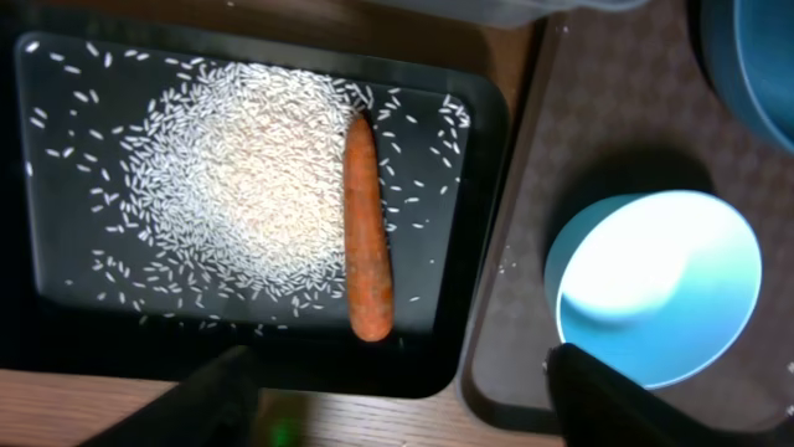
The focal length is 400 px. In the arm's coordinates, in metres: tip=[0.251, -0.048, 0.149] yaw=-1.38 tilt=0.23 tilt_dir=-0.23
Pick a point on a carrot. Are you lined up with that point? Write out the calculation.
Carrot: pixel (370, 296)
Going straight down, the gripper lands at: (376, 225)
Gap right in the image ≈ -0.004 m
Gap up in the image ≈ -0.041 m
Image right, in the arm's axes = (cos(yaw), sin(yaw)) = (cos(-1.38), sin(-1.38)) = (0.190, -0.982)
Image up, in the arm's axes = (-sin(yaw), cos(yaw)) = (0.982, 0.190)
Move = gap right × image right + gap up × image up = -0.004 × (0.190, -0.982) + (-0.041) × (0.982, 0.190) = (-0.041, -0.004) m
Target = tip + move = (0.251, -0.048) + (-0.041, -0.004) = (0.210, -0.052) m
Length of the move = √((-0.041)² + (-0.004)²) = 0.041 m
Lined up (within 0.02 m)? 0.041 ≥ 0.02, so no
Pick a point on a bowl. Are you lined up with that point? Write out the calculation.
Bowl: pixel (651, 275)
Going straight down, the gripper lands at: (376, 225)
Gap right in the image ≈ 0.184 m
Gap up in the image ≈ -0.042 m
Image right, in the arm's axes = (cos(yaw), sin(yaw)) = (cos(-1.38), sin(-1.38)) = (0.190, -0.982)
Image up, in the arm's axes = (-sin(yaw), cos(yaw)) = (0.982, 0.190)
Move = gap right × image right + gap up × image up = 0.184 × (0.190, -0.982) + (-0.042) × (0.982, 0.190) = (-0.006, -0.189) m
Target = tip + move = (0.251, -0.048) + (-0.006, -0.189) = (0.245, -0.237) m
Length of the move = √((-0.006)² + (-0.189)²) = 0.189 m
Lined up (within 0.02 m)? 0.189 ≥ 0.02, so no
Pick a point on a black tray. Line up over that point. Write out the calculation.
Black tray: pixel (65, 337)
Going straight down, the gripper lands at: (376, 225)
Gap right in the image ≈ -0.191 m
Gap up in the image ≈ -0.073 m
Image right, in the arm's axes = (cos(yaw), sin(yaw)) = (cos(-1.38), sin(-1.38)) = (0.190, -0.982)
Image up, in the arm's axes = (-sin(yaw), cos(yaw)) = (0.982, 0.190)
Move = gap right × image right + gap up × image up = -0.191 × (0.190, -0.982) + (-0.073) × (0.982, 0.190) = (-0.108, 0.174) m
Target = tip + move = (0.251, -0.048) + (-0.108, 0.174) = (0.143, 0.126) m
Length of the move = √((-0.108)² + 0.174²) = 0.205 m
Lined up before the move (within 0.02 m)? 0.205 ≥ 0.02, so no
